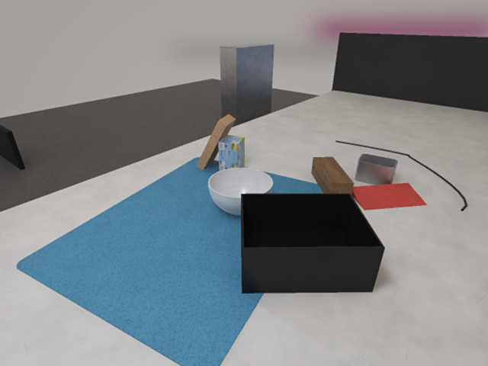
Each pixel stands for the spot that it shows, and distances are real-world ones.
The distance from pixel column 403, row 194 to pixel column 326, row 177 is 184 mm.
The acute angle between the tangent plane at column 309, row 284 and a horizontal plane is 90°.
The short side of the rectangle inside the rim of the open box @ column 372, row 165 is 57 mm.
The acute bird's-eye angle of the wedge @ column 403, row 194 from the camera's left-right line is 9°.
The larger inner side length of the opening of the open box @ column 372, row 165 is 84 mm.
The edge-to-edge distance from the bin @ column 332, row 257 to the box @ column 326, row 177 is 112 mm.
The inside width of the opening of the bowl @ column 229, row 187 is 129 mm.
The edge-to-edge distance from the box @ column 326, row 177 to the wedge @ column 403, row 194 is 10 mm.
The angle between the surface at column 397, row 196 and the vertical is 78°.
